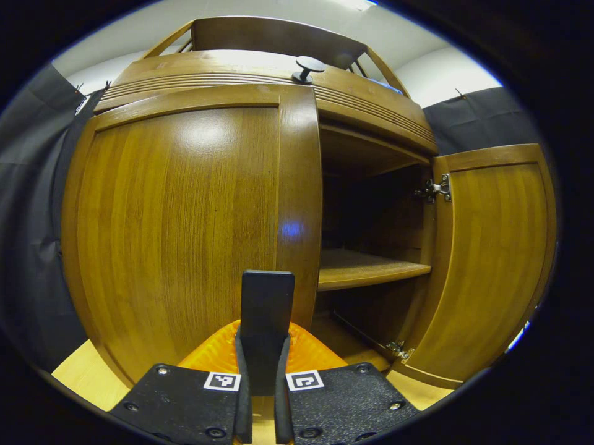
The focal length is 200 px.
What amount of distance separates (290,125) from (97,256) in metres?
0.23

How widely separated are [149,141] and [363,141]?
10.53 inches

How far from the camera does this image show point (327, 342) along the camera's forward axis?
1.521 feet

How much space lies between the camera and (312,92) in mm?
151

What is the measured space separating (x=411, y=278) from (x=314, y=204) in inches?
13.03

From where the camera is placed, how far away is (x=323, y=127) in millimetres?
226

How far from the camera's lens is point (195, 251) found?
13.8 cm

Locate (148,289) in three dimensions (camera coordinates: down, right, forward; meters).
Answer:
(0.066, -0.123, 0.124)

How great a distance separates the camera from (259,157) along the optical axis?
15.1 centimetres

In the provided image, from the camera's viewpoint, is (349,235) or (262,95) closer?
(262,95)

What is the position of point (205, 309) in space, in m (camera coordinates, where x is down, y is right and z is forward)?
(0.083, -0.073, 0.136)

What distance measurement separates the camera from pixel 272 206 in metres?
0.15

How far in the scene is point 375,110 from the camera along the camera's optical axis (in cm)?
24.1

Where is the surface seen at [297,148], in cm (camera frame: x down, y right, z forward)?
(-6.8, 0.2, 15.2)

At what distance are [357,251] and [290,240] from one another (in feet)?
1.43

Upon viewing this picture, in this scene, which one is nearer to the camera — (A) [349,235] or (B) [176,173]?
(B) [176,173]

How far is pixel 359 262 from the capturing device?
0.37m

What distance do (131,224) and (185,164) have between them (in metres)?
0.07

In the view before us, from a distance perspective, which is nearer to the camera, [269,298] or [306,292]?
[269,298]

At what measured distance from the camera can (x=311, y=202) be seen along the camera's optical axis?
14.9 centimetres

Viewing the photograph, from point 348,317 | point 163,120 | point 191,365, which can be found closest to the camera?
point 191,365

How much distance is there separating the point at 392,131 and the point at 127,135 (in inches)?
13.19

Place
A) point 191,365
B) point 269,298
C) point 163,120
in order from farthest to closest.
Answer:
point 163,120 > point 269,298 > point 191,365
